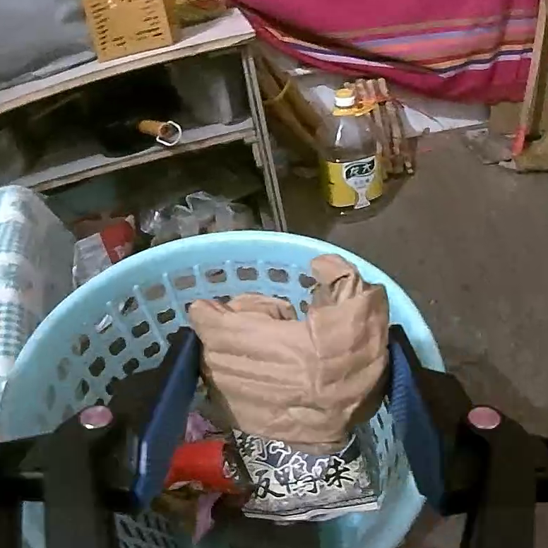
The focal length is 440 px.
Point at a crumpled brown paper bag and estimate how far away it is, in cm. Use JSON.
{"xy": [301, 357], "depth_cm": 10.2}
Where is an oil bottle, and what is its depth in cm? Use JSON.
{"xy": [350, 159], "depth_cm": 105.3}
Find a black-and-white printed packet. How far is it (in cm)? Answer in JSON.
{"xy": [308, 477], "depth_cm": 25.8}
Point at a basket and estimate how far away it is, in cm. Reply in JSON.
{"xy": [61, 357], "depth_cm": 25.2}
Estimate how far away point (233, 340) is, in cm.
10.7
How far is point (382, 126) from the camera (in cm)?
109.3
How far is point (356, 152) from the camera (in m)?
1.065
